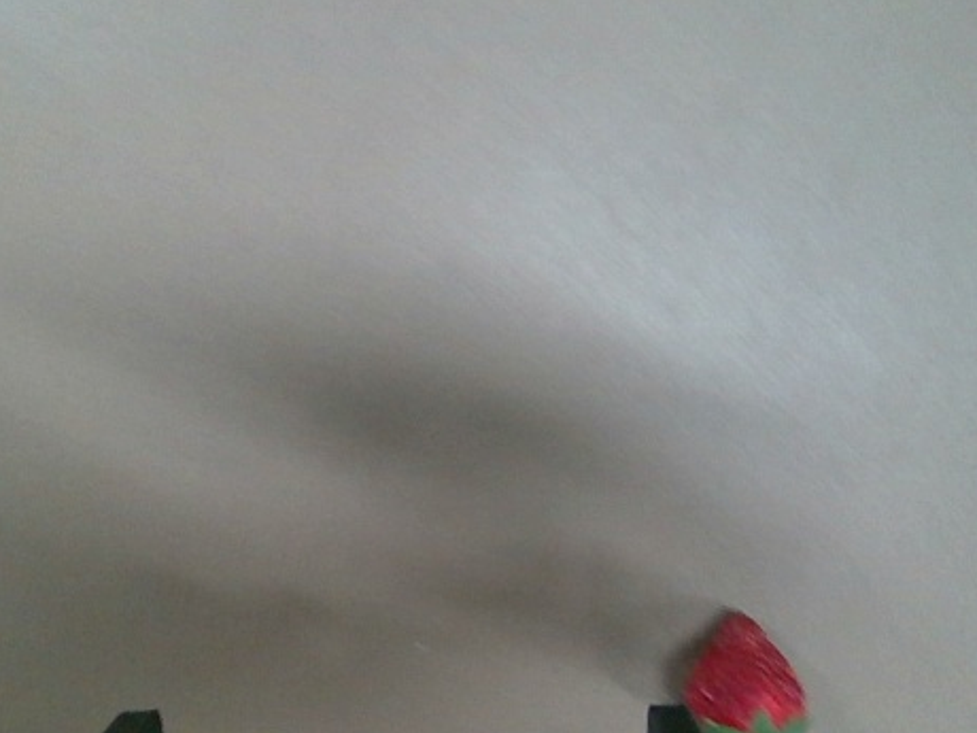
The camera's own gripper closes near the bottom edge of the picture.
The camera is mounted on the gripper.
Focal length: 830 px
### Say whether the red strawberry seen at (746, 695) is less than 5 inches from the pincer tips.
yes

